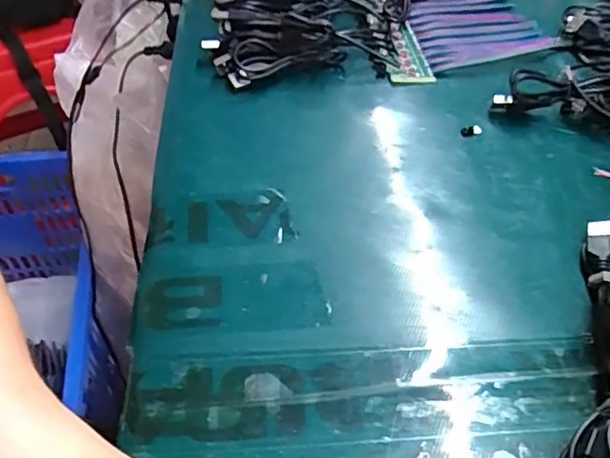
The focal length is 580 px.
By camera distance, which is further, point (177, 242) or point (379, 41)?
point (379, 41)

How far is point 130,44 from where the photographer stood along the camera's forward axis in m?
0.732

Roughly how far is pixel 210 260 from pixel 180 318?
0.038m

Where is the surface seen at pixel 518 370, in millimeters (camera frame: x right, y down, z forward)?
(96, 64, 252)

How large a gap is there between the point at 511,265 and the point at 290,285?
11.4 cm

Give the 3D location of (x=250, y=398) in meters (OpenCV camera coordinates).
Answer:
(-0.023, 0.073, 0.245)

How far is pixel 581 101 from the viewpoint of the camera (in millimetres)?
381

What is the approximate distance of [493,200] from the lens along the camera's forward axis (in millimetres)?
332

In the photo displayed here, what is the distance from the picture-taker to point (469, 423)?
23.5 centimetres

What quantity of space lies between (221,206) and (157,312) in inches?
2.99

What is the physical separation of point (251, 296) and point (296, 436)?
0.077 meters

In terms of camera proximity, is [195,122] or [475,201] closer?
[475,201]

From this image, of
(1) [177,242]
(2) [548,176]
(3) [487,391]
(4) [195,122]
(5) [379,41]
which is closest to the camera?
(3) [487,391]

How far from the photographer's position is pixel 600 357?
24.8cm

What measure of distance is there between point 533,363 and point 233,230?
6.52 inches

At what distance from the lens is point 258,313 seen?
277mm

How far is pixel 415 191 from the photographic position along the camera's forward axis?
340 mm

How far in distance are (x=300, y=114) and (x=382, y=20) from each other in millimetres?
123

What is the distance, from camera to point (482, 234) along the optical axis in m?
0.315

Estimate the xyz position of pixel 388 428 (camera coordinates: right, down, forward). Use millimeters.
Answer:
(35, 84, 235)

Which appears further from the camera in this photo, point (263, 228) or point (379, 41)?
point (379, 41)

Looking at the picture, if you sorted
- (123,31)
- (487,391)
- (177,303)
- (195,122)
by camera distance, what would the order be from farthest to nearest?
1. (123,31)
2. (195,122)
3. (177,303)
4. (487,391)

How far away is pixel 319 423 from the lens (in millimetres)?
238
